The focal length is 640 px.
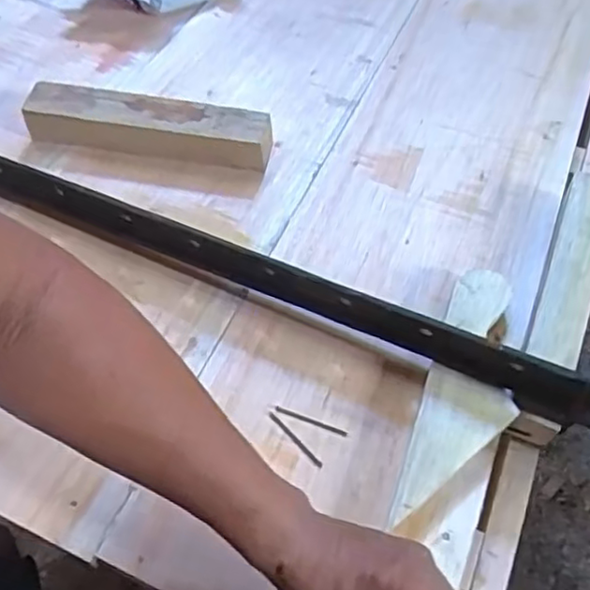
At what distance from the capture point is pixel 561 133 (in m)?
0.746

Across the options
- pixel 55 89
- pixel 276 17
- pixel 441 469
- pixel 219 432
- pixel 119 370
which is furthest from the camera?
pixel 276 17

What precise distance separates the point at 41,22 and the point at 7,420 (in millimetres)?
547

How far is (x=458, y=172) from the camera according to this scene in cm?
71.6

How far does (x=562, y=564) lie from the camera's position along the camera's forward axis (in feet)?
3.982

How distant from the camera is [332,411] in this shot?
1.839 feet

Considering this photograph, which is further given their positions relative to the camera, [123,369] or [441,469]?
[441,469]

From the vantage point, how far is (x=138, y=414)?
37.3 cm

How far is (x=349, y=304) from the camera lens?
22.22 inches

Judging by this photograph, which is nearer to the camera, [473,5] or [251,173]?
[251,173]

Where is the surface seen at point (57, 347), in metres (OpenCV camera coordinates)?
(-0.129, 0.028, 0.354)

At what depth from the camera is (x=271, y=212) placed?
680mm

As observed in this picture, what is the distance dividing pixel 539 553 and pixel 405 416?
0.852 metres

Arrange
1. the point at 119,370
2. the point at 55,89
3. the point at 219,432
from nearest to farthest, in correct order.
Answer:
the point at 119,370
the point at 219,432
the point at 55,89

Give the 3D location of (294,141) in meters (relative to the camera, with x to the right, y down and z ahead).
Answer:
(0.000, -0.175, 0.722)

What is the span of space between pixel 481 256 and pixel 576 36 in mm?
393

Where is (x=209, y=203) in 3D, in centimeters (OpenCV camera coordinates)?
(-9.1, -9.8, 68.1)

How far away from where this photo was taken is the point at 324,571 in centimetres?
41.1

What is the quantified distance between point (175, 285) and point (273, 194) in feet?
0.494

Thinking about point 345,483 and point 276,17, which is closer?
point 345,483

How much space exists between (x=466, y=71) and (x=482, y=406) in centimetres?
46.4

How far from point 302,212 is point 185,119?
16.1 centimetres

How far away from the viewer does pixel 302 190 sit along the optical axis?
691 mm
